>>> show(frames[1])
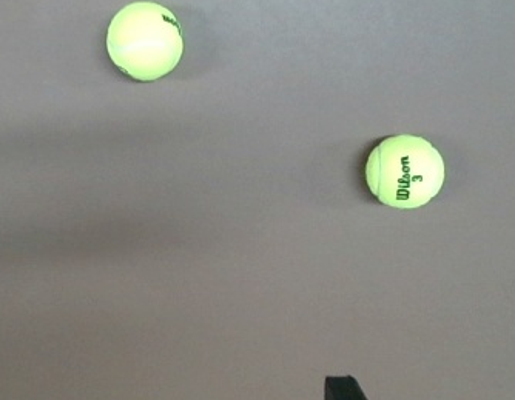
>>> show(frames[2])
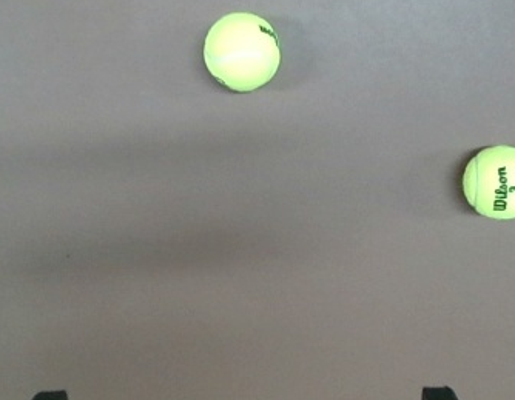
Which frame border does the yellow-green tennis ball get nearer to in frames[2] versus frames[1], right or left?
right
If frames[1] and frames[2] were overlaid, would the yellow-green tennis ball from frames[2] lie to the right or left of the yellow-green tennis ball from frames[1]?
right
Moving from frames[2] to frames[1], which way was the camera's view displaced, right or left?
right
